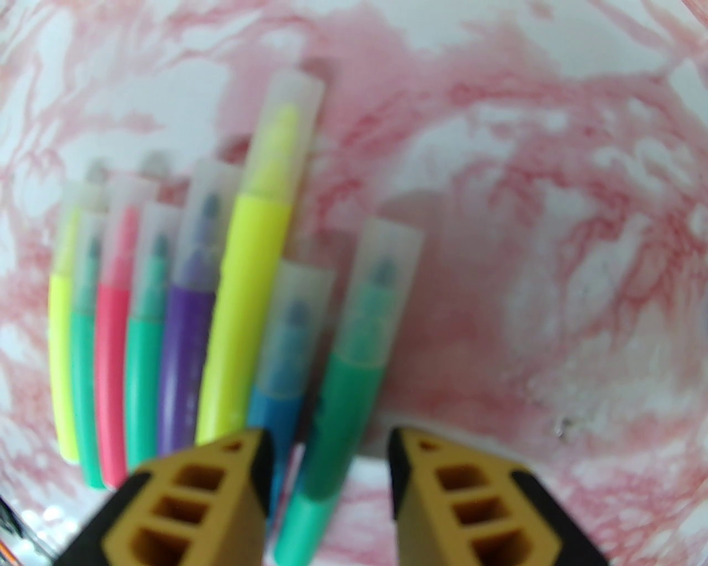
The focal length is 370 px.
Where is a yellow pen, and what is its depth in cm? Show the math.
Location: (279, 148)
Opposite edges: (225, 251), (277, 264)
Apparent size = √((277 - 225)² + (264 - 251)²) = 54 px
Physical size ≈ 1.4 cm
Distance from the camera = focal length · physical size / apparent size = 370 · 1.4 / 54 = 9.6 cm
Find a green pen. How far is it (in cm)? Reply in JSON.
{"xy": [161, 219], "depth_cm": 10.2}
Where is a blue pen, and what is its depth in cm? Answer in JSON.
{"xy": [303, 287], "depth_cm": 9.4}
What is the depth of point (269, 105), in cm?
9.5
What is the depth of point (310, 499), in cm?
9.5
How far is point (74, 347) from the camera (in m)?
0.11
